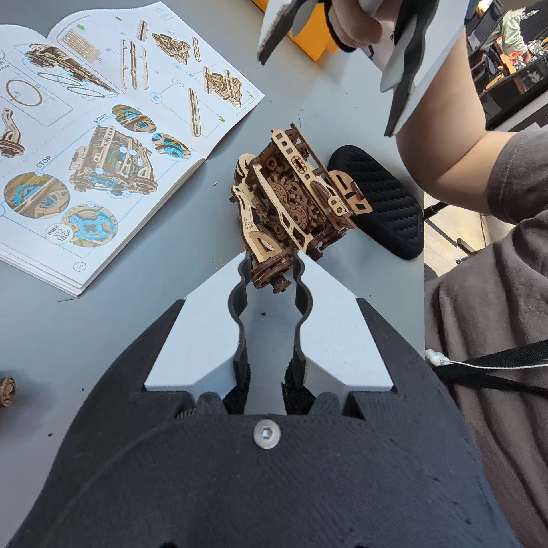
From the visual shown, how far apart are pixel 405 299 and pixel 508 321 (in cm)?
9.9

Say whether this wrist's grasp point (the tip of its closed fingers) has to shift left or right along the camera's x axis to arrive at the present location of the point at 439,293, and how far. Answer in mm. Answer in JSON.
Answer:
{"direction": "right", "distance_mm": 235}

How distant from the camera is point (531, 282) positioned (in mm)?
244

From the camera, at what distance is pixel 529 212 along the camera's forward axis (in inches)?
11.65

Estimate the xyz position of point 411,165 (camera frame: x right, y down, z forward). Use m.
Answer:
(0.220, -0.174, 0.367)

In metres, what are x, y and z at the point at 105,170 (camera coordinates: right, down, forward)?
(-0.117, -0.071, 0.159)

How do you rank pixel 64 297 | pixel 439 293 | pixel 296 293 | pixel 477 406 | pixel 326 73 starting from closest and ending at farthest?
pixel 296 293
pixel 64 297
pixel 477 406
pixel 439 293
pixel 326 73

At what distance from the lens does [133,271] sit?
15.9 cm

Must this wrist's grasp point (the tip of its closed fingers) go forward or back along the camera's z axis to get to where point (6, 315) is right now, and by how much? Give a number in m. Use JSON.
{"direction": "back", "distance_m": 0.030}

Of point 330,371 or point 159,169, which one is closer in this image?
point 330,371

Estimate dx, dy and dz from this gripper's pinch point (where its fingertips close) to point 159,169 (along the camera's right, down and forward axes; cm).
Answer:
(-8.7, -6.5, 2.2)

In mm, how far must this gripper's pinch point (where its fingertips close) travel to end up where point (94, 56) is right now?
222

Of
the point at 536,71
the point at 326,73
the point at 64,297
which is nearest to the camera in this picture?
the point at 64,297

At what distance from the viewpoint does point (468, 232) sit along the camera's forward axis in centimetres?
245.8

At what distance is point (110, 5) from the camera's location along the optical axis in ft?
0.718

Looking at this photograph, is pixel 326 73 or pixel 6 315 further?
pixel 326 73

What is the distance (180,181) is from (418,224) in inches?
13.09

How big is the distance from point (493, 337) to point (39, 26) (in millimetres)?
504

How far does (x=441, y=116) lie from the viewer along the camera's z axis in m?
0.298

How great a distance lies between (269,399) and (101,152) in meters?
0.215

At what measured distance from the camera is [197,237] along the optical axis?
7.48 inches

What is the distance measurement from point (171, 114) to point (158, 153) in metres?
0.057

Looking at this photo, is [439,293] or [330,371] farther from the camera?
[439,293]

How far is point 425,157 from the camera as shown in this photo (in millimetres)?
343

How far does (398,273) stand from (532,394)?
16.4 centimetres

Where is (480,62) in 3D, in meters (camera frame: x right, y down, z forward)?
(2.382, -2.445, 2.652)

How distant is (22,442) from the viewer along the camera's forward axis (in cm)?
11.2
